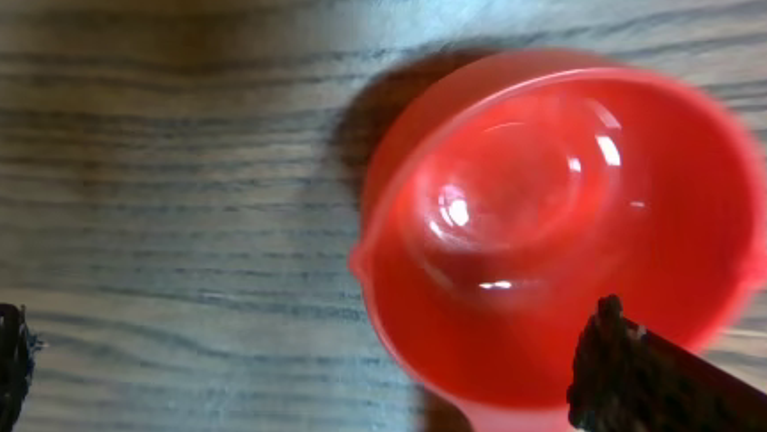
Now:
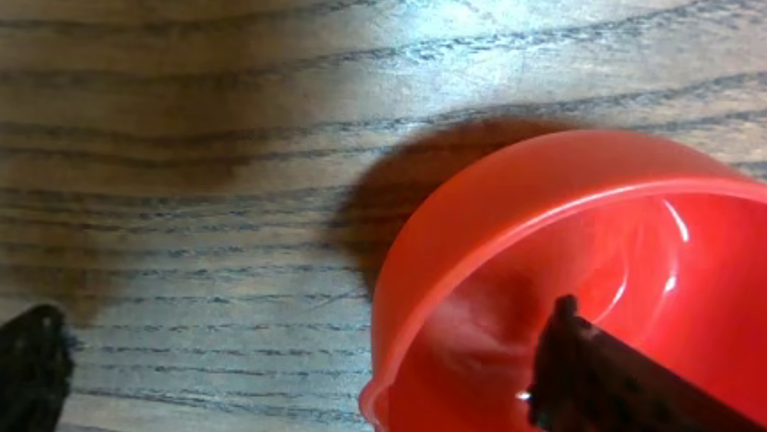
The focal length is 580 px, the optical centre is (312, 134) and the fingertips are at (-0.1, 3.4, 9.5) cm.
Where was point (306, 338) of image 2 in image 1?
[306, 243]
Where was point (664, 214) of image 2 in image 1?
[590, 109]
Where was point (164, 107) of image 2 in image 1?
[185, 41]
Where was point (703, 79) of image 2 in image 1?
[640, 15]
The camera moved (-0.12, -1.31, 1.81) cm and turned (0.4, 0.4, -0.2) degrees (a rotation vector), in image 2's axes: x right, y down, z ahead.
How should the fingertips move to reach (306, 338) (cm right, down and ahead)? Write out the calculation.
Same point in image 1: (306, 243)
Lens distortion: small
Without the rotation = (306, 243) rotated by (-0.4, -0.4, 0.2) degrees = (302, 247)
Disparity in y = 247 - 338 = -91 px
Pixels from centre = 247 - 134 = 113 px
Depth = (focal length * move down - pixels from centre * move ahead) / disparity = (580 * (-1.31) - 113 * 1.81) / (-91) = (-759.8 - 204.53) / (-91) = -964.33 / (-91) = 10.6 cm
Right of the camera = (x - centre x) * depth / focal length = (306 - 312) * 10.6 / 580 = -0.1 cm
Down from the camera = (y - centre y) * depth / focal length = (338 - 134) * 10.6 / 580 = 3.7 cm
From the fingertips = (right, down, depth) - fingertips = (-0.1, 3.7, 10.6) - (-0.1, 3.4, 9.5) = (0.0, 0.3, 1.1) cm
Would closing now pinch that exact spot? maybe
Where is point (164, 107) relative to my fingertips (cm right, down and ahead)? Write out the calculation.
Same point in image 1: (185, 41)
Lens distortion: small
Without the rotation = (185, 41) rotated by (-0.4, -0.4, 0.2) degrees = (181, 45)
Disparity in y = 45 - 107 = -62 px
Pixels from centre = 45 - 134 = -89 px
Depth = (focal length * move down - pixels from centre * move ahead) / disparity = (580 * (-1.31) - (-89) * 1.81) / (-62) = (-759.8 - (-161.09)) / (-62) = -598.71 / (-62) = 9.7 cm
Right of the camera = (x - centre x) * depth / focal length = (164 - 312) * 9.7 / 580 = -2.5 cm
Down from the camera = (y - centre y) * depth / focal length = (107 - 134) * 9.7 / 580 = -0.5 cm
From the fingertips = (right, down, depth) - fingertips = (-2.5, -0.5, 9.7) - (-0.1, 3.4, 9.5) = (-2.4, -3.9, 0.2) cm
Would closing now pinch that exact spot? no
